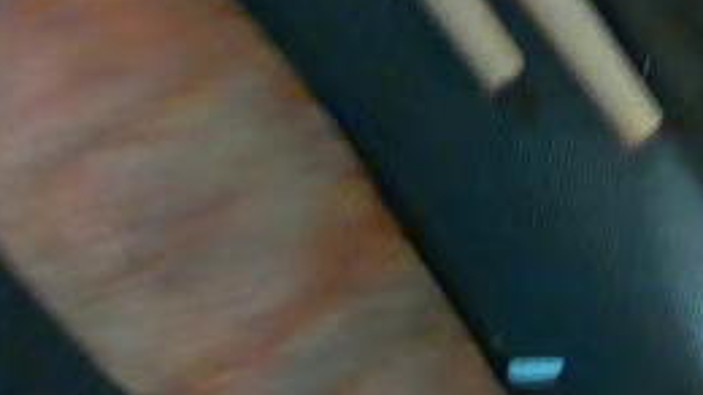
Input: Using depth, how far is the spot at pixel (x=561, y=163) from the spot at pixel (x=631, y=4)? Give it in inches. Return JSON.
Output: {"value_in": 0.7}
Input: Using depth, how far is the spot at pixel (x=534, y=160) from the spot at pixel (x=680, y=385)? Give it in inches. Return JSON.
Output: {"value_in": 1.2}
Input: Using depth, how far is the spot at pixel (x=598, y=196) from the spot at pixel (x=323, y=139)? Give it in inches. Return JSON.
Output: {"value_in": 1.1}
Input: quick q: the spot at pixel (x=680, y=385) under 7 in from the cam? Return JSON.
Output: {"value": true}
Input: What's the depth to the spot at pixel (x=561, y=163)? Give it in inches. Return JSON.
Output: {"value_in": 3.5}
